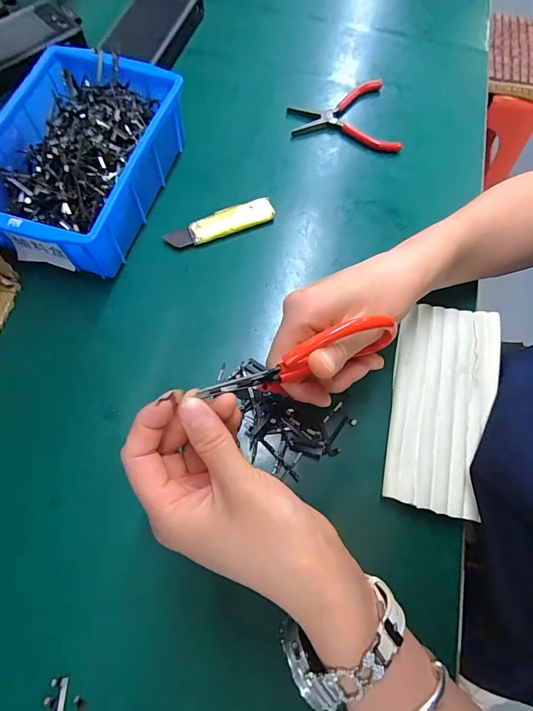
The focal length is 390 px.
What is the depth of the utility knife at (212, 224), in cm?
37.7
